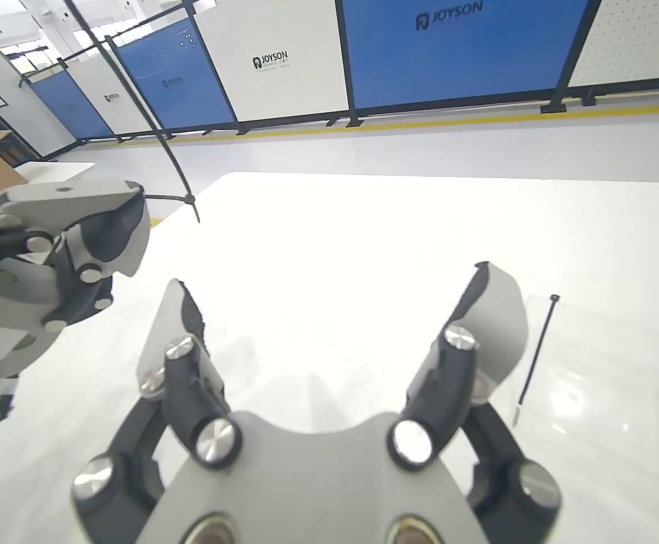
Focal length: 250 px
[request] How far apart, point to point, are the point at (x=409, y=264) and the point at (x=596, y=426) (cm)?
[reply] 19.3
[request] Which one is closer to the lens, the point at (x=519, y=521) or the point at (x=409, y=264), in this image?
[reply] point at (x=519, y=521)
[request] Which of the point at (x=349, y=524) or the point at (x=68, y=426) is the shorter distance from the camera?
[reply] point at (x=349, y=524)
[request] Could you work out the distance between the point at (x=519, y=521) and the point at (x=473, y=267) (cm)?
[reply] 25.1
